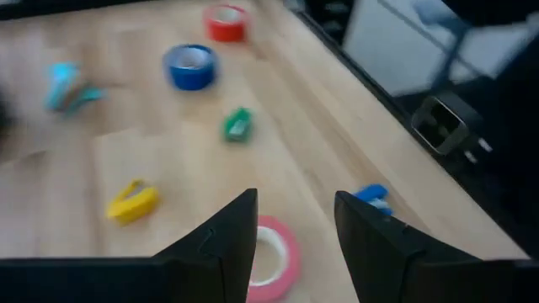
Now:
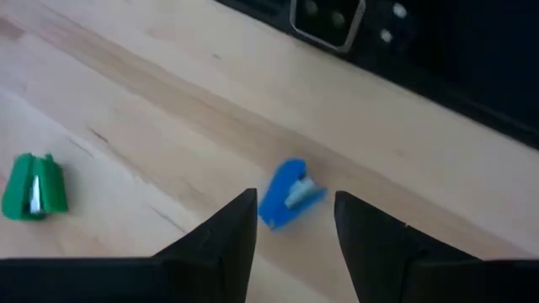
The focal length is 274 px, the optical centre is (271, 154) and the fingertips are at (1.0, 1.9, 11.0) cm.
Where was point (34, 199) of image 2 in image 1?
[236, 128]
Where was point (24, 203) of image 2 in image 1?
[231, 127]
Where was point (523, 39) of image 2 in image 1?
out of view
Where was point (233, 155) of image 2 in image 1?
[342, 166]
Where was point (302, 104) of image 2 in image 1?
[397, 166]
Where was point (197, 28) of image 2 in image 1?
[354, 100]
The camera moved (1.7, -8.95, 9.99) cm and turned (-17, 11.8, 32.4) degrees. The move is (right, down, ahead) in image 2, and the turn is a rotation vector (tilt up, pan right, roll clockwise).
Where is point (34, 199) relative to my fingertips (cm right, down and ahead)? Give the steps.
In image 1: (236, 128)
Lens distortion: small
Corrected for the turn = (236, 128) rotated by (17, -11.8, -32.4) degrees = (141, 85)
Parallax in y = 85 - 199 = -114 px
Pixels from centre = 85 - 154 = -69 px
Depth = (focal length × move down - pixels from centre × move ahead) / parallax = (274 × (-8.95) - (-69) × 9.99) / (-114) = (-2452.3 - (-689.31)) / (-114) = -1762.99 / (-114) = 15.5 cm
Right of the camera ≈ -13.6 cm
Down from the camera ≈ 2.5 cm
Offset = (right, down, depth) - fingertips = (-13.6, 2.5, 15.5) - (1.0, 1.9, 11.0) = (-14.6, 0.6, 4.5) cm
If I closed now, would that point be between the fingertips? no
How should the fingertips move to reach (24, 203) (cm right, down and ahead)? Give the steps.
In image 1: (231, 127)
Lens distortion: small
Corrected for the turn = (231, 127) rotated by (17, -11.8, -32.4) degrees = (135, 87)
Parallax in y = 87 - 203 = -116 px
Pixels from centre = 87 - 154 = -67 px
Depth = (focal length × move down - pixels from centre × move ahead) / parallax = (274 × (-8.95) - (-67) × 9.99) / (-116) = (-2452.3 - (-669.33)) / (-116) = -1782.97 / (-116) = 15.4 cm
Right of the camera ≈ -14.2 cm
Down from the camera ≈ 2.8 cm
Offset = (right, down, depth) - fingertips = (-14.2, 2.8, 15.4) - (1.0, 1.9, 11.0) = (-15.2, 0.9, 4.4) cm
If I closed now, would that point be between the fingertips? no
